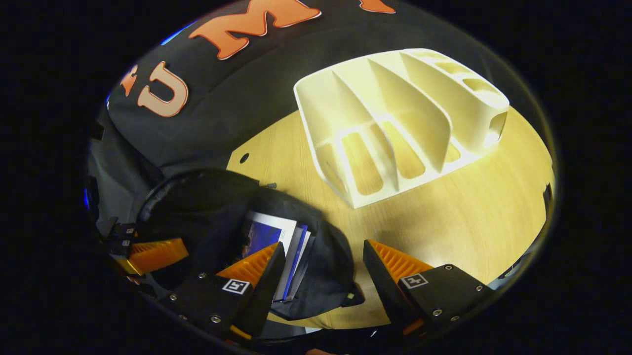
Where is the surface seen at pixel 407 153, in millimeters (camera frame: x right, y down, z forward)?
(170, -60, 262)

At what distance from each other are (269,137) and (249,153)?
0.362ft

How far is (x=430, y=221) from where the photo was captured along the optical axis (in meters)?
0.191

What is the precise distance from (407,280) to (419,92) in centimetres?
23.3

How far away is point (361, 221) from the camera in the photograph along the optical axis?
0.248 meters

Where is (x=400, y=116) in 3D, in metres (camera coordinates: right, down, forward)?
(0.176, -0.157, 0.277)

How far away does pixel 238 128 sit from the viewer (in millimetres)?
569

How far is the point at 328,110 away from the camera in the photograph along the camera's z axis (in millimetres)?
305

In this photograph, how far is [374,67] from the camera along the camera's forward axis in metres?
0.218

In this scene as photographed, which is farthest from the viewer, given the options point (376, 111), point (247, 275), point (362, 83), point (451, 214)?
point (376, 111)

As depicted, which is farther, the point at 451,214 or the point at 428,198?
the point at 428,198

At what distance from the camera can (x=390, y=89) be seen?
0.773 ft

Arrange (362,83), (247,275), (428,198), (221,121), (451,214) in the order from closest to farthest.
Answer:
(247,275)
(451,214)
(428,198)
(362,83)
(221,121)

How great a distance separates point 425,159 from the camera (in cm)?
23.5

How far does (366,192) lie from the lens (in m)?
0.265

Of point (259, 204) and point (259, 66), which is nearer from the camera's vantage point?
point (259, 204)

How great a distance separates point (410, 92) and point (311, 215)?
0.889ft

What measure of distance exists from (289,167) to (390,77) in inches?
12.74

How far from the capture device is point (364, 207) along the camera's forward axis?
0.256 m

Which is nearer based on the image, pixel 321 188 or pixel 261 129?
pixel 321 188

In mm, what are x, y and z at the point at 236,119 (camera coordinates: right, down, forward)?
(-317, -280, 524)

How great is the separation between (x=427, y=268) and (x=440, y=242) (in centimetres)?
14.3

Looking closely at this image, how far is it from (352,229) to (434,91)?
0.350m
